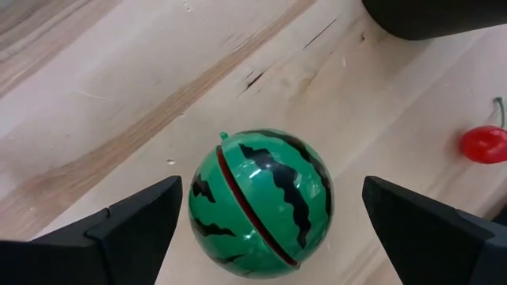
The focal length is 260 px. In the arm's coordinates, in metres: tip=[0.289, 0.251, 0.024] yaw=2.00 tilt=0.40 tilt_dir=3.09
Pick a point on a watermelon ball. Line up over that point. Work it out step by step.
Watermelon ball: at (261, 198)
Where the gripper would land: (278, 189)
Error right in the image: about -0.012 m
Error up in the image: about 0.001 m
Image right, in the arm's axes = (cos(yaw), sin(yaw)) = (cos(2.00), sin(2.00)) = (-0.416, 0.909)
Image up, in the arm's axes = (-sin(yaw), cos(yaw)) = (-0.909, -0.416)
Move = error right * image right + error up * image up = -0.012 * (-0.416, 0.909) + 0.001 * (-0.909, -0.416) = (0.004, -0.011) m
Goal = tip + move = (0.289, 0.251) + (0.004, -0.011) = (0.293, 0.240) m
Length of the move = sqrt(0.004^2 + (-0.011)^2) = 0.012 m
Lined up already (within 0.02 m)? 0.012 < 0.02, so yes
